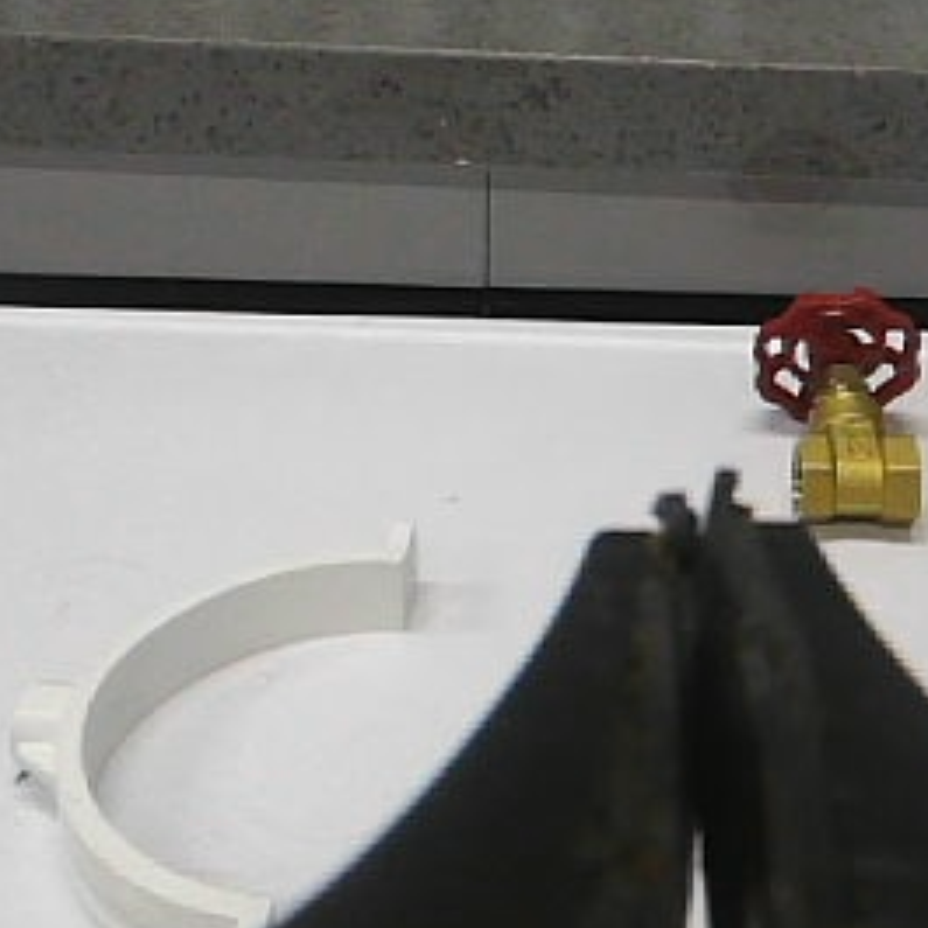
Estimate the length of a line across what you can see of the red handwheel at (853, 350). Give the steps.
True size ≈ 5.0 cm
Edge pixels: (758, 363), (917, 342)
Size in pixels = √((917 - 758)² + (363 - 342)²) = 160 px
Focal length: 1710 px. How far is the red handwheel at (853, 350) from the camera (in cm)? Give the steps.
Depth = focal length · true size / size in pixels = 1710 · 5.0 / 160 = 53.4 cm
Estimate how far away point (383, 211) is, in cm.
59.4
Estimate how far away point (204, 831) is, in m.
0.38
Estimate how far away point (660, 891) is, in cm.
7.9
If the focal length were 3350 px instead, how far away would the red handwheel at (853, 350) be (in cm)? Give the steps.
Depth = focal length · true size / size in pixels = 3350 · 5.0 / 160 = 104.7 cm
